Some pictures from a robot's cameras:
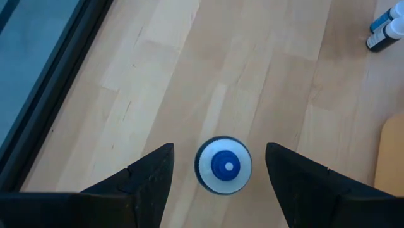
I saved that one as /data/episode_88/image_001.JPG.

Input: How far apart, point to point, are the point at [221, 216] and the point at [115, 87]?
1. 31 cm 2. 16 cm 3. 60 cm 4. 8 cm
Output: 2.
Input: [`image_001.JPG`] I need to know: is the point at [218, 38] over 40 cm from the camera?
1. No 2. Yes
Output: 1.
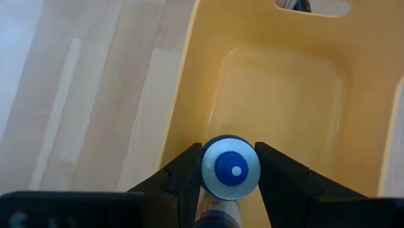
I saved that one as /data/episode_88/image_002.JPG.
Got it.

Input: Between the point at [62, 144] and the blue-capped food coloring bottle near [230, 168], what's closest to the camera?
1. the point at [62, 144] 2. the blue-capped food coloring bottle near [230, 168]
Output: 2.
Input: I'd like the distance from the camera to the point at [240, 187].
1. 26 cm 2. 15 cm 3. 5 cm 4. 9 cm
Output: 4.
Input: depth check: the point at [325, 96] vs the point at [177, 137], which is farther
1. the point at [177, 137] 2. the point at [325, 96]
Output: 2.
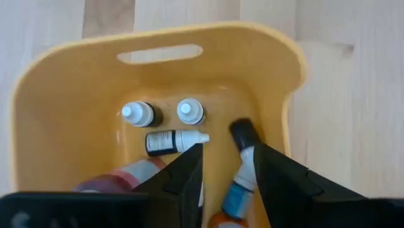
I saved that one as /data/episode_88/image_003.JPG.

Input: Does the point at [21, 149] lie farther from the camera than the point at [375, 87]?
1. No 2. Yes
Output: 1.
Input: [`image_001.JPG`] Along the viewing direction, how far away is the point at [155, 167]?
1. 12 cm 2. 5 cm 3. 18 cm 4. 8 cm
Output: 4.
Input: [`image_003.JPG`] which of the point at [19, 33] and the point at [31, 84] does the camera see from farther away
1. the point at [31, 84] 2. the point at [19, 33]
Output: 2.
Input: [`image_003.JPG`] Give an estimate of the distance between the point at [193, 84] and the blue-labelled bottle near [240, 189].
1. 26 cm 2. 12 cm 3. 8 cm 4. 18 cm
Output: 3.
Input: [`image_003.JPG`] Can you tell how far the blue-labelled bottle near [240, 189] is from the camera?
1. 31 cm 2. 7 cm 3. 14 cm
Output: 3.
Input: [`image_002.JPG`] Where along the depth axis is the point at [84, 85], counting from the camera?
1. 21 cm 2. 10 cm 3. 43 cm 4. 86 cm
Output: 1.
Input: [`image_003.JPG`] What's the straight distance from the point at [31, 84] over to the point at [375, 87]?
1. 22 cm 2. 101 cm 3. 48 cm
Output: 1.
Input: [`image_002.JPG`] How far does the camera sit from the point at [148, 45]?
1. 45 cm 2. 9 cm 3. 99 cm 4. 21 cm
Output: 4.
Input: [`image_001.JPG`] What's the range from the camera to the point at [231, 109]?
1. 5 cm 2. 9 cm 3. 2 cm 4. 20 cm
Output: 4.
